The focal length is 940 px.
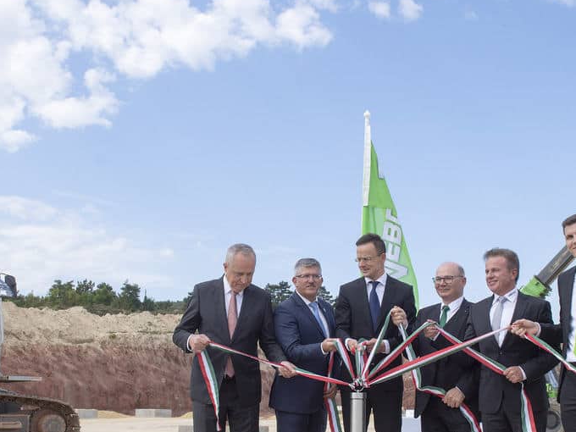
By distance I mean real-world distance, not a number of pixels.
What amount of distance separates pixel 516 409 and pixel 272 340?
1.62m

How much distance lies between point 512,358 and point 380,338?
2.57ft

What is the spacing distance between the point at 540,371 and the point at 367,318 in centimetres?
116

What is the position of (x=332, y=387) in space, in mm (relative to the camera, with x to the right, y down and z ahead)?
(298, 1152, 6319)

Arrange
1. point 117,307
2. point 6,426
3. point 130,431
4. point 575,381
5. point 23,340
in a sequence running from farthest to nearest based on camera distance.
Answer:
point 117,307, point 23,340, point 130,431, point 6,426, point 575,381

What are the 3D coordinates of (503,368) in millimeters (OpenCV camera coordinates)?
(1249, 884, 5495)

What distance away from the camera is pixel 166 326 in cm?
4683

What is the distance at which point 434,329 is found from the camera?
575cm

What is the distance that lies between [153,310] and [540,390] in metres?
50.8

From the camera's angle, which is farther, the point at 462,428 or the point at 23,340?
the point at 23,340

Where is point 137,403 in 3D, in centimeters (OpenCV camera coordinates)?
(-617, 771, 3841)

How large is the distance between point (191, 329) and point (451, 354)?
1.72 meters

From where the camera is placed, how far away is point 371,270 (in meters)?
6.15

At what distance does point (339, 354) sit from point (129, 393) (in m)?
34.0

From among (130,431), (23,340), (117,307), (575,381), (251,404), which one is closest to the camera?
(575,381)

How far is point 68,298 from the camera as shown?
183 ft

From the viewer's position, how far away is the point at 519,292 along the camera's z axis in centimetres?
567

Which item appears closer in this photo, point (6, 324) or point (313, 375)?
point (313, 375)

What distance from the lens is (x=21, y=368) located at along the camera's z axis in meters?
36.8

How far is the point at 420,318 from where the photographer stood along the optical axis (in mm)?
6103

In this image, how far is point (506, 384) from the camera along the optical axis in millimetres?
5524

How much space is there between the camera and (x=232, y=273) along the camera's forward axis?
240 inches
